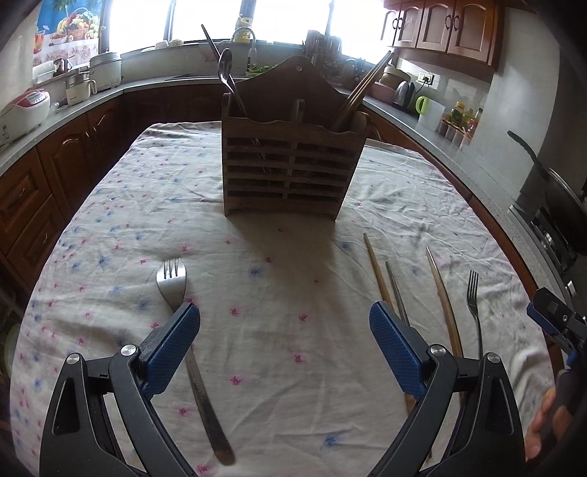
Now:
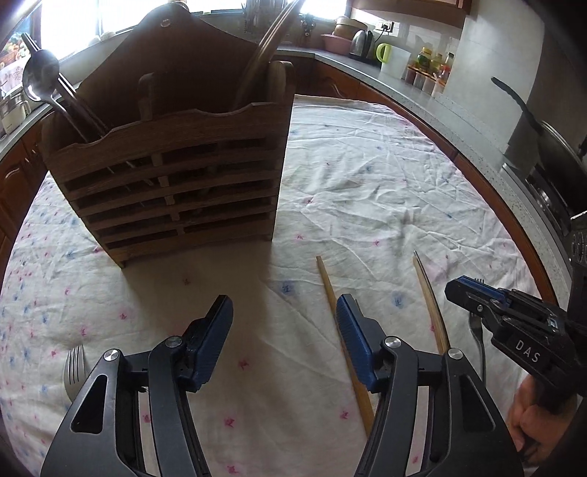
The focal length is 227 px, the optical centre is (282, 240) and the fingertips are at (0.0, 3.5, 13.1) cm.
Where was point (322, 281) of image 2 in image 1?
[367, 248]
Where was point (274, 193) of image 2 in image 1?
[346, 185]
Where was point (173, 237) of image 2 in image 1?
[277, 199]
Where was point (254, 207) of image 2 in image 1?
[332, 191]
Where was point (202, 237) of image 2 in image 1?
[295, 204]
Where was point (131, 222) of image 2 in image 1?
[257, 179]
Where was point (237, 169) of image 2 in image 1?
[331, 165]
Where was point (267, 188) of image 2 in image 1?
[343, 181]
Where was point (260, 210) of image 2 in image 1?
[335, 195]
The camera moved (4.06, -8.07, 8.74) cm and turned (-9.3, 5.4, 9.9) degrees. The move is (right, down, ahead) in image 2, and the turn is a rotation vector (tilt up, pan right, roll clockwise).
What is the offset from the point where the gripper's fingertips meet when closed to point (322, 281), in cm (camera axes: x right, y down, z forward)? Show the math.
Match in image 1: (367, 248)
Lens distortion: small
Without the rotation = (367, 248) rotated by (9.3, -5.4, -9.9) degrees = (341, 199)
Disparity in y = 199 - 281 = -82 px
Pixels from centre = 199 - 240 = -41 px
Depth = (focal length * move down - pixels from centre * move ahead) / disparity = (227 * (-8.07) - (-41) * 8.74) / (-82) = (-1831.89 - (-358.34)) / (-82) = -1473.55 / (-82) = 18.0 cm
Right of the camera ~ 3.3 cm
Down from the camera ~ 3.3 cm
From the fingertips = (right, down, depth) - fingertips = (3.3, 3.3, 18.0) - (0.0, 3.5, 13.1) = (3.3, -0.2, 4.9) cm
Would closing now pinch that exact spot? no
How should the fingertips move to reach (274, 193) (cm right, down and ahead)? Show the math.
Match in image 1: (346, 185)
Lens distortion: too large to triangulate
Estimated depth ~ 15.1 cm
Right of the camera = (x - centre x) * depth / focal length = (274 - 282) * 15.1 / 227 = -0.5 cm
Down from the camera = (y - centre y) * depth / focal length = (193 - 240) * 15.1 / 227 = -3.1 cm
From the fingertips = (right, down, depth) - fingertips = (-0.5, -3.1, 15.1) - (0.0, 3.5, 13.1) = (-0.5, -6.6, 2.0) cm
Would closing now pinch that exact spot? no
